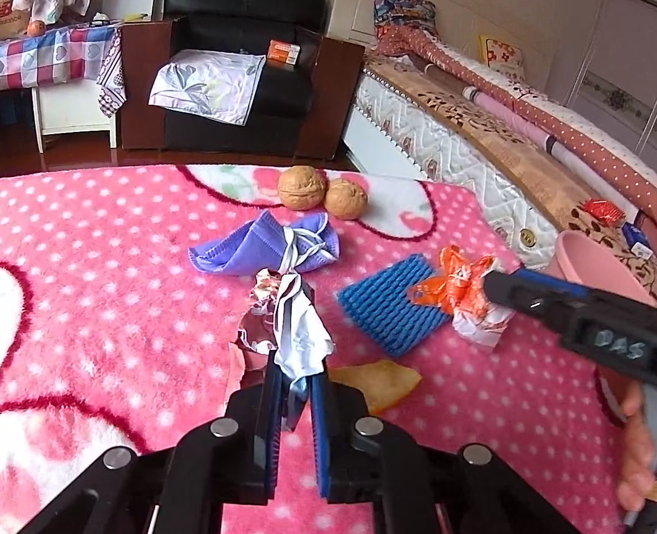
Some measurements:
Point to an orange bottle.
Not in the image.

